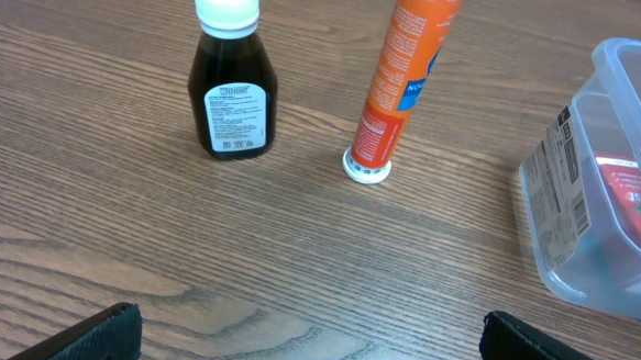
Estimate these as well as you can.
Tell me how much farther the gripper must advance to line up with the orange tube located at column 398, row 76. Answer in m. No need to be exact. ~0.12 m
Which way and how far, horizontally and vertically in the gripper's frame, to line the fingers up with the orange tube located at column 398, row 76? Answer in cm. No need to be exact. right by 4 cm, then up by 5 cm
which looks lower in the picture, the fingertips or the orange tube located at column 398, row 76 the fingertips
